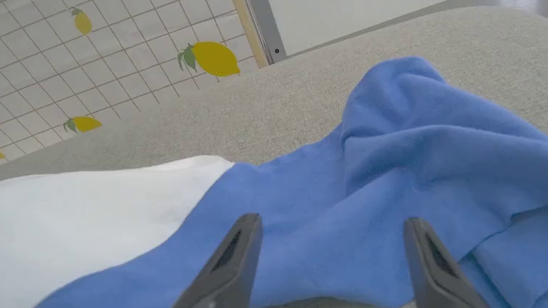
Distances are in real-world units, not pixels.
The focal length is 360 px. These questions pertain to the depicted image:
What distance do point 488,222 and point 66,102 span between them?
923 mm

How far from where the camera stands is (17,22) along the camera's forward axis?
2.492 ft

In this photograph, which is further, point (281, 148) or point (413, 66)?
point (281, 148)

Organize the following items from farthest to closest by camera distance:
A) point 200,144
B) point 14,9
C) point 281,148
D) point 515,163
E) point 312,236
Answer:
point 14,9 > point 200,144 > point 281,148 > point 312,236 > point 515,163

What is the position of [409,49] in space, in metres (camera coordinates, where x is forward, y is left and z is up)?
(0.297, -0.113, 0.087)

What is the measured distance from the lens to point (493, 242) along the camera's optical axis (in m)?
0.12

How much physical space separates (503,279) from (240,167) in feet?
0.46

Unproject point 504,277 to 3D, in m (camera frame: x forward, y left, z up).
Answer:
(0.113, -0.081, -0.043)

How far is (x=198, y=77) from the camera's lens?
2.837 feet

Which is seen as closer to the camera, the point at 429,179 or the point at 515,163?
the point at 515,163

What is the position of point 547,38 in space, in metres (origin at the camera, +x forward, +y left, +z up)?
(0.261, -0.211, 0.090)

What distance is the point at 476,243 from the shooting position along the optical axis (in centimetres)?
12.3

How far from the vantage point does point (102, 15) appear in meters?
0.77

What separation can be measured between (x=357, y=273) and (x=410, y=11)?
105.2cm

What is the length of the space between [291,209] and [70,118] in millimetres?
854

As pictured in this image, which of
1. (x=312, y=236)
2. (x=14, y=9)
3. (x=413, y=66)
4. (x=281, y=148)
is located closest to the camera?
(x=312, y=236)

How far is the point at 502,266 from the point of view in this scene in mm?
114

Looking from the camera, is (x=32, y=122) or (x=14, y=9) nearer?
(x=14, y=9)

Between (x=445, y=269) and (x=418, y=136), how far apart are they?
7.3 cm

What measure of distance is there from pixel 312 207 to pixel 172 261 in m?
0.07

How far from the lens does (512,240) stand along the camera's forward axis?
116mm

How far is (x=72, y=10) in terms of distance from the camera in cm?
75.8

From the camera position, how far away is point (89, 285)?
15.2 centimetres
